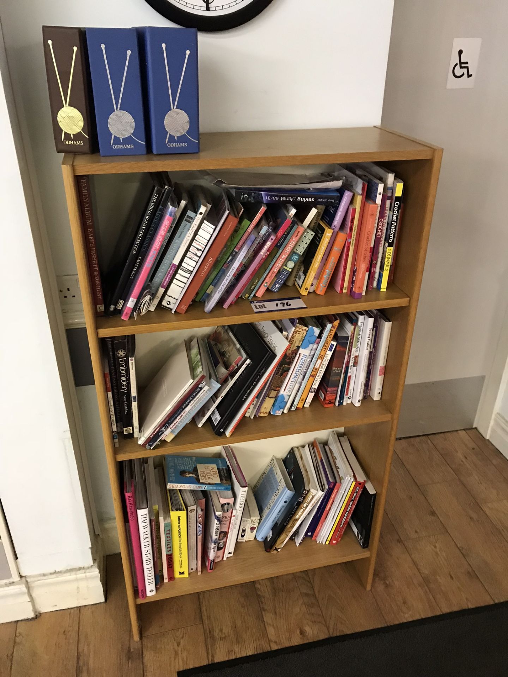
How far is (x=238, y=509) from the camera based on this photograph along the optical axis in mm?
1604

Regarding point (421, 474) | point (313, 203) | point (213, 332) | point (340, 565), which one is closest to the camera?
point (313, 203)

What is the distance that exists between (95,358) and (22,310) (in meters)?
0.23

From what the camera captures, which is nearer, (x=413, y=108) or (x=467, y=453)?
(x=413, y=108)

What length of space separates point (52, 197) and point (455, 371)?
1817 millimetres

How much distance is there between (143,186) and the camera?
1349 millimetres

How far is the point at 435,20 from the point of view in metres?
1.72

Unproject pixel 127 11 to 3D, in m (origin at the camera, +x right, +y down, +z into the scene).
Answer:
(-0.28, -0.73, 1.19)

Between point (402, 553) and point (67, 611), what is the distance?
115 centimetres

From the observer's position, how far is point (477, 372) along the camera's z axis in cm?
242

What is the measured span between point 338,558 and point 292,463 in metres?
0.33

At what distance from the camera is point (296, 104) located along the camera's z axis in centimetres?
137

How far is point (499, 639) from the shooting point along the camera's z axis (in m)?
1.66

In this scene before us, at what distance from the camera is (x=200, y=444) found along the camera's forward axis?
141 centimetres

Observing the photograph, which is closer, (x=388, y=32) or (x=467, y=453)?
(x=388, y=32)

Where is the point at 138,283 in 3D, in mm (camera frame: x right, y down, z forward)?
(-260, -124, 1214)

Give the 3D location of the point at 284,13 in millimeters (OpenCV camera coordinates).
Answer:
(71, -762, 1263)

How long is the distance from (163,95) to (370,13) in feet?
2.01

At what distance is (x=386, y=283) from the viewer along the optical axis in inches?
54.7

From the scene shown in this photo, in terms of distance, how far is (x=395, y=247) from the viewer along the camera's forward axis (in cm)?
139

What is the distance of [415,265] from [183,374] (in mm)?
636

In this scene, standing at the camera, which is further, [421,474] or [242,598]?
[421,474]

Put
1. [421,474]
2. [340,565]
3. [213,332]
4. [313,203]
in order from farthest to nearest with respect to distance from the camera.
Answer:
[421,474] → [340,565] → [213,332] → [313,203]
